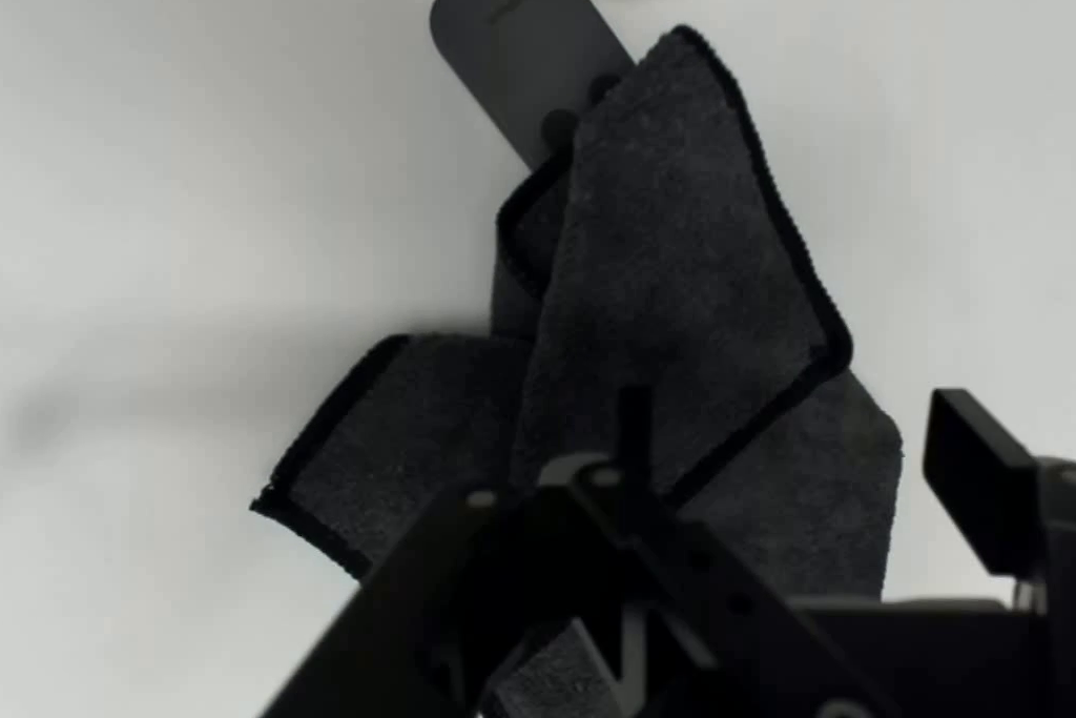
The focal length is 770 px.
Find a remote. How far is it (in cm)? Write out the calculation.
Location: (512, 49)
Edges: (471, 93), (590, 1)
Span in pixels = √((590 - 471)² + (93 - 1)²) = 150 px
True span ≈ 4.7 cm
Distance from the camera = focal length · true span / span in pixels = 770 · 4.7 / 150 = 24.1 cm
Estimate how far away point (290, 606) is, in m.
0.211
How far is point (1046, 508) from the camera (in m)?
0.112
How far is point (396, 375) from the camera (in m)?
0.216
